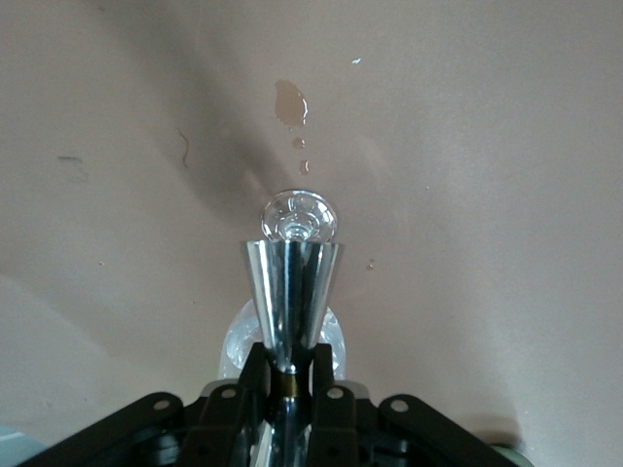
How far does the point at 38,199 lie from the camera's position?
1.122 feet

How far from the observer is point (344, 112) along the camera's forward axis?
11.11 inches

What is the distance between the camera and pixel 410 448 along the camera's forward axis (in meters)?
0.101

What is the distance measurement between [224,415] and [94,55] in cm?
27.1

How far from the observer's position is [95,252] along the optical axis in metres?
0.380

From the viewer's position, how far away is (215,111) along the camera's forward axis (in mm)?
285

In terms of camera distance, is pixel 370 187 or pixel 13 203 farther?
pixel 13 203

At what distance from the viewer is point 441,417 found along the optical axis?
0.348 feet

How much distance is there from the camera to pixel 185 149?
305 millimetres

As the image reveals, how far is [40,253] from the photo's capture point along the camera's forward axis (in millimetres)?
383

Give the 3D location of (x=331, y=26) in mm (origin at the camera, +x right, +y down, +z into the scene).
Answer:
(11, -139, 247)

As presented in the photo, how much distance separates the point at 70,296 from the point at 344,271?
0.309m

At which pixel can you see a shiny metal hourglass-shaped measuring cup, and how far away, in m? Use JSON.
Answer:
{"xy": [293, 293], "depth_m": 0.127}

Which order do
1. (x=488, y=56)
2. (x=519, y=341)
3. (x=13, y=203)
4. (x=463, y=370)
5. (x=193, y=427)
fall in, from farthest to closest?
(x=463, y=370)
(x=519, y=341)
(x=13, y=203)
(x=488, y=56)
(x=193, y=427)

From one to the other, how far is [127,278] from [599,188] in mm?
455

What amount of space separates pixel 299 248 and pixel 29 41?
0.895 ft

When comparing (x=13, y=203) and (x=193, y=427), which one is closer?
(x=193, y=427)

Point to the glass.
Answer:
(299,217)

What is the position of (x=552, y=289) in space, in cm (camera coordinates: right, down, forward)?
(24.6, 5.4, 38.8)
